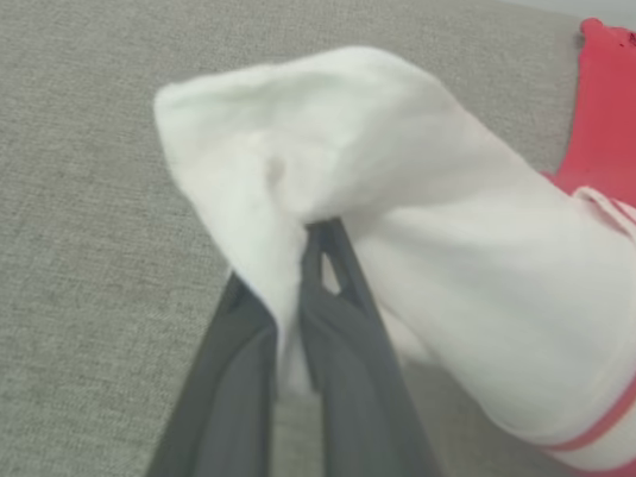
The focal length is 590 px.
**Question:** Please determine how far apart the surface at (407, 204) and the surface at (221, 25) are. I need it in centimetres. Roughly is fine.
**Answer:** ~24 cm

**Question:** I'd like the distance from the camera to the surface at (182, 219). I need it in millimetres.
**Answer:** I'd say 210 mm.

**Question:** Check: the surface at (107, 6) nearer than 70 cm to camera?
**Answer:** Yes.

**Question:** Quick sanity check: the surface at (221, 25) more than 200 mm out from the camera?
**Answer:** Yes.

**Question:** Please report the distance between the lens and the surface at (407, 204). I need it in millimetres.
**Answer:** I'd say 97 mm.

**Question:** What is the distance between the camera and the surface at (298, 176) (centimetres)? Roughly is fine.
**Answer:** Somewhere near 9 cm.

